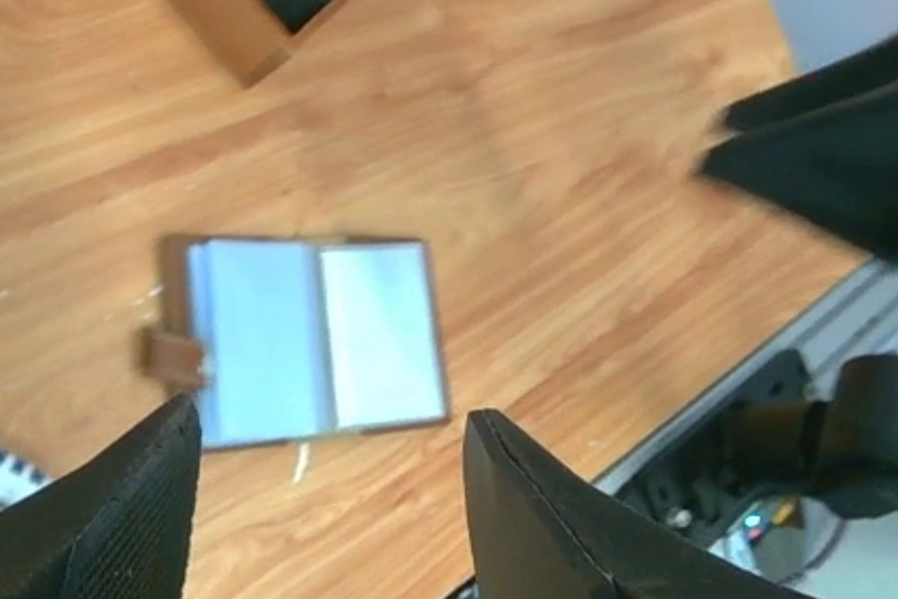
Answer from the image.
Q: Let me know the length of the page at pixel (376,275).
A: 93 mm
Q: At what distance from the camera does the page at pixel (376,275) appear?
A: 483 mm
